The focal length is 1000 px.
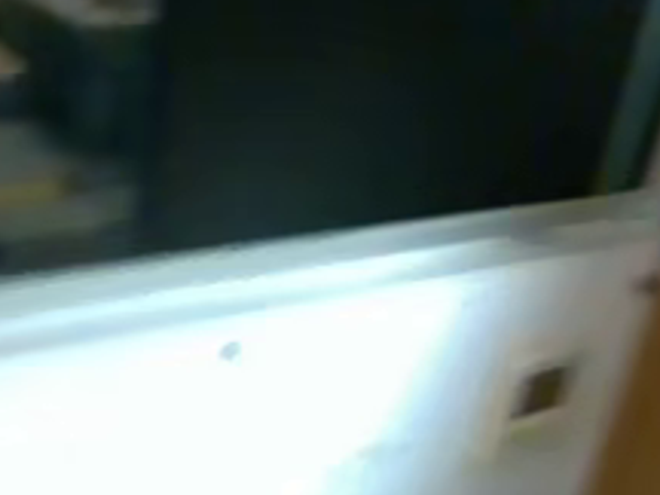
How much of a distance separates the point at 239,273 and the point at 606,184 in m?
0.468

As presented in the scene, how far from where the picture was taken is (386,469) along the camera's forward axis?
0.957 m

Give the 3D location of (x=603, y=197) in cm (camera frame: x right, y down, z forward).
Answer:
(27.1, -5.2, 109.1)

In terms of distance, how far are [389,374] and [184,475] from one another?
21.3cm

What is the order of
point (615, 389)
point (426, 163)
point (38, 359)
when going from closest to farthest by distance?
point (38, 359)
point (426, 163)
point (615, 389)

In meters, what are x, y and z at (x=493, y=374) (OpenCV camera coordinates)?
(0.150, 0.121, 1.004)

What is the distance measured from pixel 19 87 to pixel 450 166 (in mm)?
428

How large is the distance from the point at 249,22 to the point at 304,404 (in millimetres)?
319

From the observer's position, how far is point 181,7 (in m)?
0.675

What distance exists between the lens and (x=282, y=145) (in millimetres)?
782

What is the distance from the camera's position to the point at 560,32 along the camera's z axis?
3.078 feet

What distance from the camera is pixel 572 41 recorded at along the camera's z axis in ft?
3.137

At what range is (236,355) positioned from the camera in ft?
2.500

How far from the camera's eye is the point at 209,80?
2.340ft

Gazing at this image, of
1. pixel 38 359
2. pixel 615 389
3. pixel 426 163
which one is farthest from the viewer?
pixel 615 389

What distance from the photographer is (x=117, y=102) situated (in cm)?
67.1

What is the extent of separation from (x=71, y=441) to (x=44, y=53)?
0.273 meters

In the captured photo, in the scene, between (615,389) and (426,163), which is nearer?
(426,163)

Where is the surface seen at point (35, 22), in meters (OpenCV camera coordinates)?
(-0.186, -0.143, 0.607)

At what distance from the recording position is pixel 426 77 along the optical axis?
853mm

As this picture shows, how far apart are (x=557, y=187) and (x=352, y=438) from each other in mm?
329
